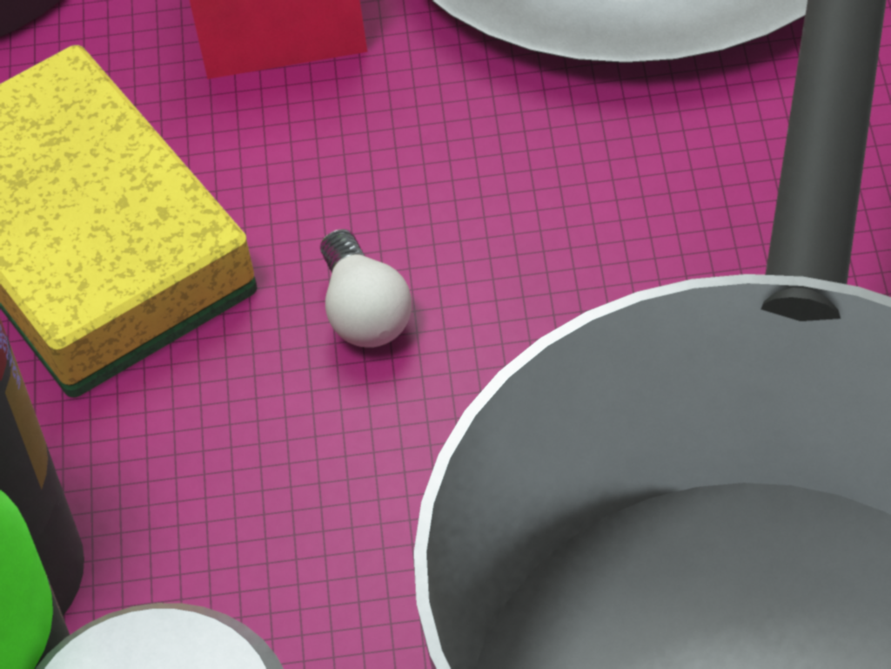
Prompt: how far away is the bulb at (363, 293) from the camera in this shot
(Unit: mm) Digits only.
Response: 765

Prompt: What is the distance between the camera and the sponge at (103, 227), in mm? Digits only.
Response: 785

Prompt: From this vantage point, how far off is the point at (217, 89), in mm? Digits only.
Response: 855

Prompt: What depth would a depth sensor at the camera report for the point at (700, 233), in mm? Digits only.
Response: 801

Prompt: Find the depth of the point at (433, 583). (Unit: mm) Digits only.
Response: 638

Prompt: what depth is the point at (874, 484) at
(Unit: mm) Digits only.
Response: 721

